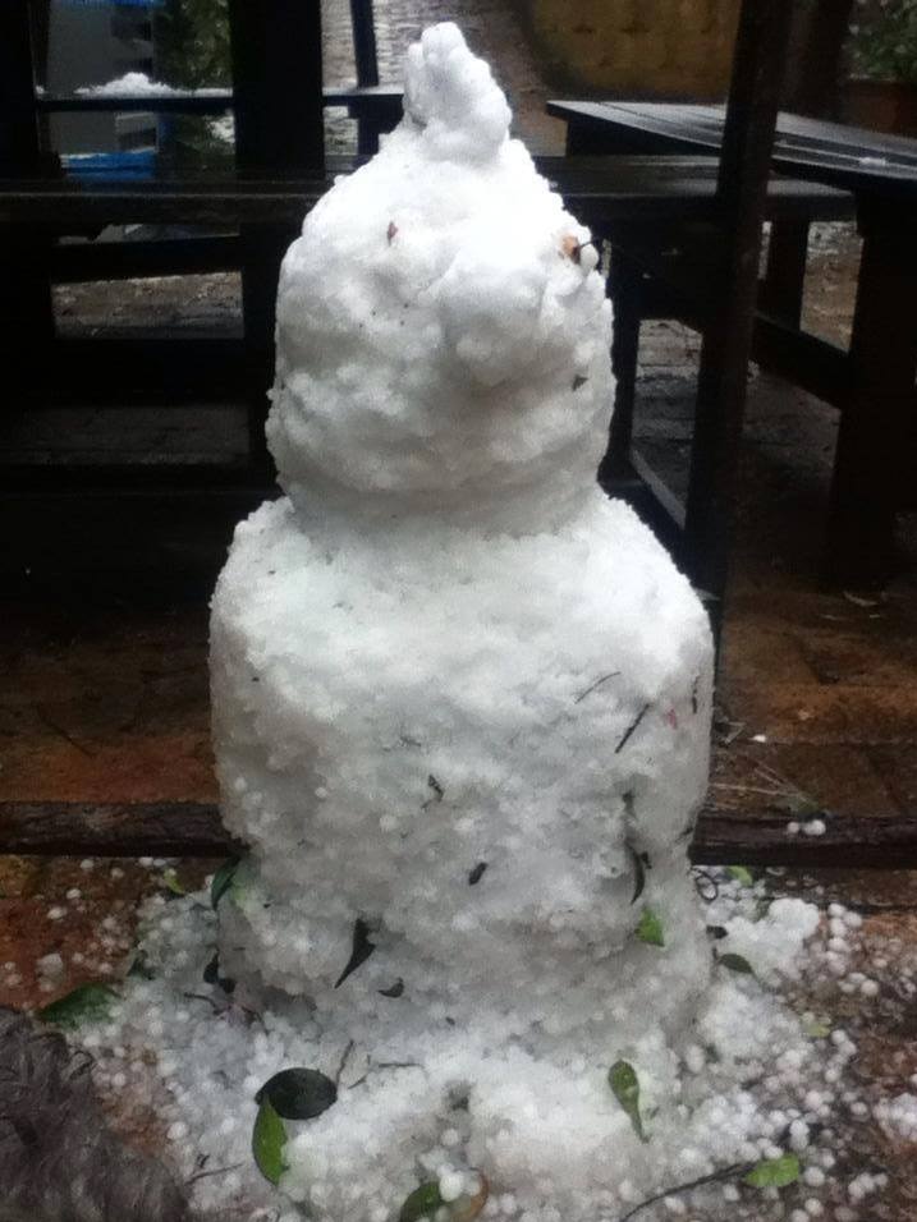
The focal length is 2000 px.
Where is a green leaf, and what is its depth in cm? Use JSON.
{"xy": [269, 1143], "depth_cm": 112.9}
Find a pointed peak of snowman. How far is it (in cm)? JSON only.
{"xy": [454, 97], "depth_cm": 107.0}
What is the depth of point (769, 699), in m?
1.657
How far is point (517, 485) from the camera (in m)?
1.097
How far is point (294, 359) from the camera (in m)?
1.095
